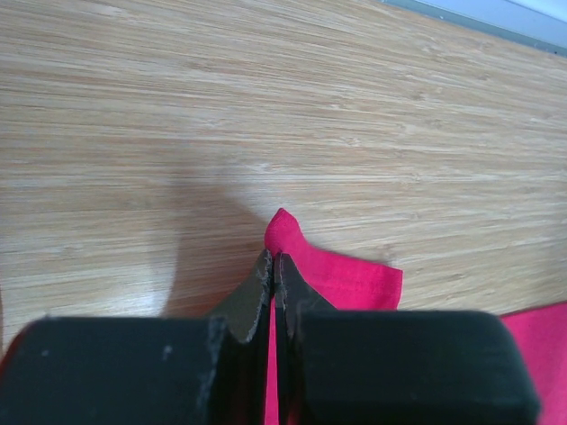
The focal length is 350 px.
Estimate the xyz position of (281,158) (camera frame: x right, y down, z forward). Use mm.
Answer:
(-1, -31, 204)

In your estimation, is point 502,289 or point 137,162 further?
point 502,289

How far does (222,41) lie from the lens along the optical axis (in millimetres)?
177

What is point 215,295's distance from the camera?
200 mm

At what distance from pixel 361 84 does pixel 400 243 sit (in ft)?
0.38

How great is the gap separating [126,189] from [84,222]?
0.02 m

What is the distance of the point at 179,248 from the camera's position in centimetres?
18.6

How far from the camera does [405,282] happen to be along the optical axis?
0.27m

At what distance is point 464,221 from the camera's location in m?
0.29

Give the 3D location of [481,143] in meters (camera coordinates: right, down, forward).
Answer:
(0.160, -0.056, 0.284)

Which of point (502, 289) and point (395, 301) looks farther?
point (502, 289)

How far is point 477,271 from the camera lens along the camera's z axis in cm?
31.1

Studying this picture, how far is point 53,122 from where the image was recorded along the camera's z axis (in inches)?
5.95

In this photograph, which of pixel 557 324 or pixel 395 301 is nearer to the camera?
pixel 395 301

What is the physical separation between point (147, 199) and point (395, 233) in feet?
0.56

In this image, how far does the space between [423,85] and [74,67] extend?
0.690ft

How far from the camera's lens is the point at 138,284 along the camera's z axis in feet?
0.59

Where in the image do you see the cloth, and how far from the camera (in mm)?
(346, 279), 239 mm
